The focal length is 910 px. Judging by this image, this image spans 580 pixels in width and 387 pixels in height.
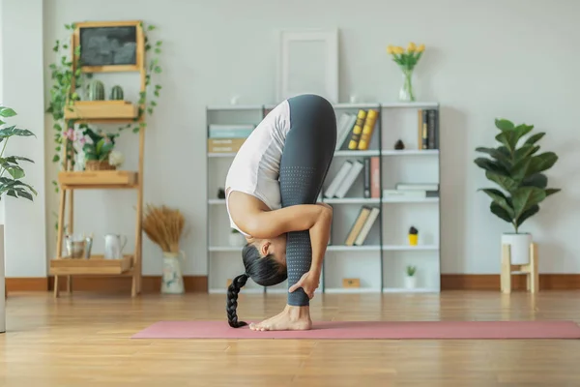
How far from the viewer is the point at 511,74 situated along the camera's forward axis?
21.7 ft

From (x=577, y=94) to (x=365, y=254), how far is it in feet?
6.33

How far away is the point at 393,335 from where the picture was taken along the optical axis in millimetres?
3938

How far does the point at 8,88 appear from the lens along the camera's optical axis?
22.0ft

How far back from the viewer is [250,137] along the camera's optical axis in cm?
420

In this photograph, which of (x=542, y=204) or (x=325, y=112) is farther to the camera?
(x=542, y=204)

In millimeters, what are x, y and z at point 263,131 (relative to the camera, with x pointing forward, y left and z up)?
(4164, 122, 286)

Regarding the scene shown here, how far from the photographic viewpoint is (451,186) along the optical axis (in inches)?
261

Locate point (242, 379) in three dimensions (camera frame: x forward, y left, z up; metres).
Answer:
(2.96, 0.16, -0.61)

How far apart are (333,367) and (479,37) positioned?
13.3 ft

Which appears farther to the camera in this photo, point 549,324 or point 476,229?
point 476,229

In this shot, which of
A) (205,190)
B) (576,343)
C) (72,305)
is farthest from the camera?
(205,190)

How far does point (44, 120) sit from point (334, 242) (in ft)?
7.69

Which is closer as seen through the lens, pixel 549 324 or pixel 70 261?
pixel 549 324

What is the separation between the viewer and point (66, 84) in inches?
259

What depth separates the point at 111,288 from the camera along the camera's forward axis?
22.3ft

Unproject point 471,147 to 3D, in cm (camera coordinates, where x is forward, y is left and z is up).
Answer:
(661, -132, 33)

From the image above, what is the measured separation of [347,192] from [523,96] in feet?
4.78

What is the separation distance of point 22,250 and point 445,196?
314 cm

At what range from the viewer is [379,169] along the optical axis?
648 centimetres

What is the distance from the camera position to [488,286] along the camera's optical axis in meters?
6.59

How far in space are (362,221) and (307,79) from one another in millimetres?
1093

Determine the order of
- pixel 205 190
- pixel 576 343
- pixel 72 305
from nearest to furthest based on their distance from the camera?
pixel 576 343
pixel 72 305
pixel 205 190
